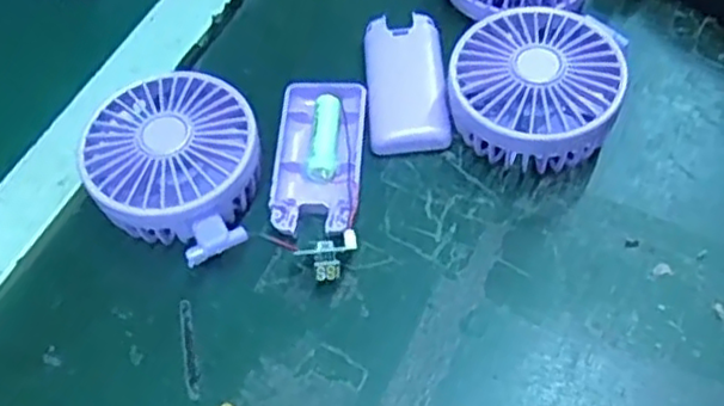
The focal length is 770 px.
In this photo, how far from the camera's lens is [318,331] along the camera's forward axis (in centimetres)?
36.8

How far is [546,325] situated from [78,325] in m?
0.23

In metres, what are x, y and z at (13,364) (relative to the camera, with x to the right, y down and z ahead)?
(-0.165, 0.077, 0.367)

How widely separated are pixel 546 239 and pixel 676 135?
3.87 inches

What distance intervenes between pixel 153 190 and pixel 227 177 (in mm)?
35

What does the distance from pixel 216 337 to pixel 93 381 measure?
2.35 inches

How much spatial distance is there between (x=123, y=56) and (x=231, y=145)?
126 millimetres

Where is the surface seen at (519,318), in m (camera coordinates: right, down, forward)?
(0.073, 0.054, 0.361)

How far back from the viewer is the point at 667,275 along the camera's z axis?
1.218 feet

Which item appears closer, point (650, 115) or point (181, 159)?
point (181, 159)

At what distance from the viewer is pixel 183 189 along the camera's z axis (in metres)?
0.37

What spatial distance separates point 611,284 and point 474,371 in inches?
3.16

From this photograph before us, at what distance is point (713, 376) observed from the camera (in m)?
0.34

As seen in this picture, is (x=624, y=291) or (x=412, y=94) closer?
(x=624, y=291)

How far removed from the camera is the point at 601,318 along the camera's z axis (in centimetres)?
36.2

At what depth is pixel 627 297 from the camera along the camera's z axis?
0.37m

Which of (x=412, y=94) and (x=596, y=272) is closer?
(x=596, y=272)

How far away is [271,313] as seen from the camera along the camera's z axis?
37.5 centimetres

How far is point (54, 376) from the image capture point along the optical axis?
36.4 cm

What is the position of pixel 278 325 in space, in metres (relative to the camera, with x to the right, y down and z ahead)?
(-0.040, 0.059, 0.371)

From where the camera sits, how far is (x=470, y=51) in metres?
0.40
